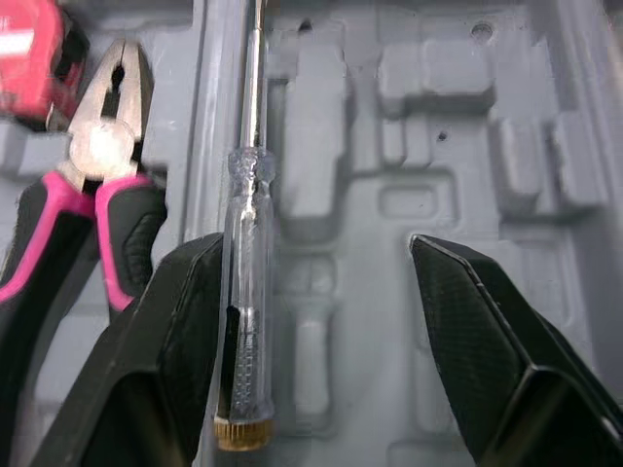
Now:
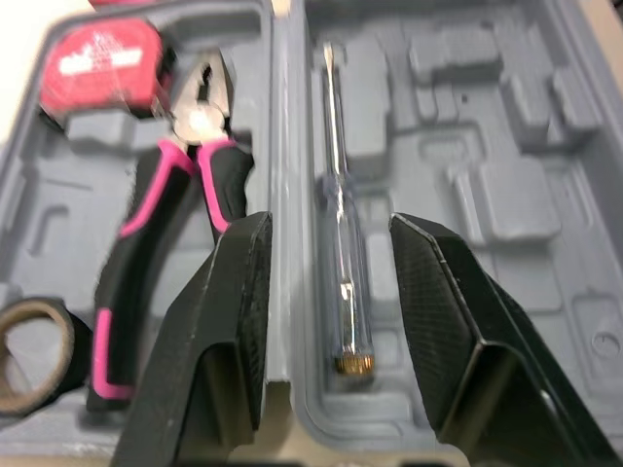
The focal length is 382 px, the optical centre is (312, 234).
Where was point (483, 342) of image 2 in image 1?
on the gripper
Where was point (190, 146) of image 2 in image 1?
[87, 181]
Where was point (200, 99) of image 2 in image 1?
[105, 114]
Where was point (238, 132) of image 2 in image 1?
[150, 168]
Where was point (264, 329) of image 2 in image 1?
on the gripper
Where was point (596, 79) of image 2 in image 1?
[607, 137]
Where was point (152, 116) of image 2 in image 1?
[45, 130]
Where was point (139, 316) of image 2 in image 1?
[18, 399]
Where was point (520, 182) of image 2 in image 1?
hidden
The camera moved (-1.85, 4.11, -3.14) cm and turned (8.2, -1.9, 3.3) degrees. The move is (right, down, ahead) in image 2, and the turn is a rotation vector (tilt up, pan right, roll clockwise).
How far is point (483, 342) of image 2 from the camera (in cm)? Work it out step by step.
In image 1: it moves with the camera, so can't triangulate
Estimated depth ≈ 5.5 cm
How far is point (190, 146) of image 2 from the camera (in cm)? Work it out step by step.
In image 1: (87, 181)
Lens distortion: small
With the camera's turn undone = (87, 181) rotated by (-8.2, 1.9, -3.3) degrees = (104, 249)
Disparity in y = 249 - 146 = 103 px
Pixels from centre = 249 - 234 = 15 px
Depth = (focal length · move down - pixels from centre · move ahead) / disparity = (382 · 4.11 - 15 · (-3.14)) / 103 = (1570.02 - (-47.1)) / 103 = 1617.12 / 103 = 15.7 cm
